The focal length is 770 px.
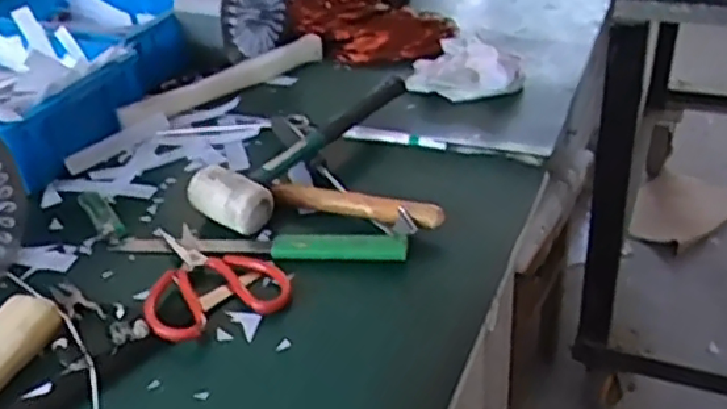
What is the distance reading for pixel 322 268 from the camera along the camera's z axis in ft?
2.130

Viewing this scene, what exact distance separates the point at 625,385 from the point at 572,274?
40.3 centimetres

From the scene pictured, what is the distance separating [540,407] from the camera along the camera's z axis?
1.427 meters

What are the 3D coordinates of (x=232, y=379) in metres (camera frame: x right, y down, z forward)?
(-0.095, 0.127, 0.558)

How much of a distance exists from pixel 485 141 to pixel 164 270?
1.152ft

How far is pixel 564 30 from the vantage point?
41.52 inches

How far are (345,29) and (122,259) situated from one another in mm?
510

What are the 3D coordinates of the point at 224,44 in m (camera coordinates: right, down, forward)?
(-0.165, -0.190, 0.911)

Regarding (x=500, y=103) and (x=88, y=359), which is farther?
(x=500, y=103)

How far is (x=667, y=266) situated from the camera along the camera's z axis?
5.631 ft

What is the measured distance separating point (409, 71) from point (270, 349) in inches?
17.31

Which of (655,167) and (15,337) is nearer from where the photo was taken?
(15,337)

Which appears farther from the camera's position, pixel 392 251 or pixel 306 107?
pixel 306 107

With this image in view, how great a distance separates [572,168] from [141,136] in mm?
719

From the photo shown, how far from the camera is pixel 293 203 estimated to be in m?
0.722

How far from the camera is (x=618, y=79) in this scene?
84.8 cm

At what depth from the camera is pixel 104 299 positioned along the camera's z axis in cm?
63.8

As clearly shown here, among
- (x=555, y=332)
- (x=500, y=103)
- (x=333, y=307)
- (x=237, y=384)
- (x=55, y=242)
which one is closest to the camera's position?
(x=237, y=384)

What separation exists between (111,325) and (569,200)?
2.748ft

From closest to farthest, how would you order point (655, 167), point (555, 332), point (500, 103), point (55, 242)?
point (55, 242) → point (500, 103) → point (555, 332) → point (655, 167)

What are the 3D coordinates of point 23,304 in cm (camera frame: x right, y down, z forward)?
(-26.2, 7.7, 59.6)

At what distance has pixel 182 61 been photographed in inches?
37.37

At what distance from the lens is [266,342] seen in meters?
0.591
